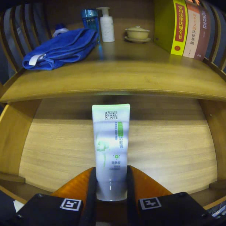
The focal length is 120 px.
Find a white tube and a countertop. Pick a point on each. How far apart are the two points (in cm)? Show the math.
White tube: pixel (110, 146), depth ≈ 12.1 cm
Countertop: pixel (123, 76), depth ≈ 18.5 cm
Gap across the image ≈ 11.6 cm
Depth gap = 18.5 - 12.1 = 6.4 cm
Straight-line distance = sqrt(gap across the image^2 + depth gap^2) = sqrt(11.6^2 + 6.4^2) = 13.2 cm
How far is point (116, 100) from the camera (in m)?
0.320
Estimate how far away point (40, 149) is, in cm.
26.2
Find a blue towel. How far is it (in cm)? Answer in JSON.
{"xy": [61, 49], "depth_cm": 19.8}
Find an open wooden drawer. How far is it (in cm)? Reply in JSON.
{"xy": [167, 146], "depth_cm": 24.7}
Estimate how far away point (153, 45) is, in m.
0.309
